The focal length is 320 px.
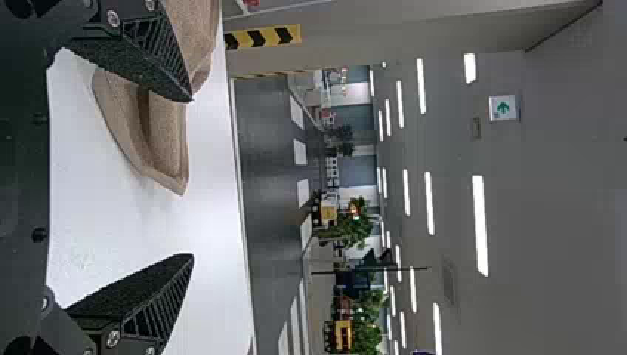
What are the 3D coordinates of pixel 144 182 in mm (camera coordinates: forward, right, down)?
(374, -204, 8)

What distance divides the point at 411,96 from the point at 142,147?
775.0 centimetres

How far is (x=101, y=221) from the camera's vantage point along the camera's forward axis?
30.6 cm

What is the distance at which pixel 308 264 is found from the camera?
271.15 inches

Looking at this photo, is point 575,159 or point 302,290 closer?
point 575,159

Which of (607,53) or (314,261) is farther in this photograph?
(314,261)

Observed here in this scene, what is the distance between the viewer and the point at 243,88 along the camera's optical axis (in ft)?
11.845

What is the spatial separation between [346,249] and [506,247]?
19.540 feet

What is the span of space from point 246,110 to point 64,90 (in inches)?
137.31

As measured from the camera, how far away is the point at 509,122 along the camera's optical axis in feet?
10.427

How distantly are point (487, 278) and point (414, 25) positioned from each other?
327.1 cm

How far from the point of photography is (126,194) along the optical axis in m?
0.343

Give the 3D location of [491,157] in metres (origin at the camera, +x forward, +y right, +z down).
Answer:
(3.630, 1.970, -0.212)

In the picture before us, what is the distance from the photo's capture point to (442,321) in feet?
20.156

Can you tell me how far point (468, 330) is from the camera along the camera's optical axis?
478.9 cm

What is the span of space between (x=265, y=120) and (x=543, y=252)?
353.3cm

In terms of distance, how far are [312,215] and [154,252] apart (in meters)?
8.684

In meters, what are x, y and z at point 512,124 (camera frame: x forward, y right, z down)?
(3.118, 1.898, -0.501)

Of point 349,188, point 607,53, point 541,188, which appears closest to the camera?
point 607,53

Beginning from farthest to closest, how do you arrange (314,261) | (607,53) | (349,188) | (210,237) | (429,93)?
(349,188)
(314,261)
(429,93)
(607,53)
(210,237)

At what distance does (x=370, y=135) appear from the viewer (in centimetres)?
1001.3

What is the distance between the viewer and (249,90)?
3.829m

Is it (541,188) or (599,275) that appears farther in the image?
(541,188)
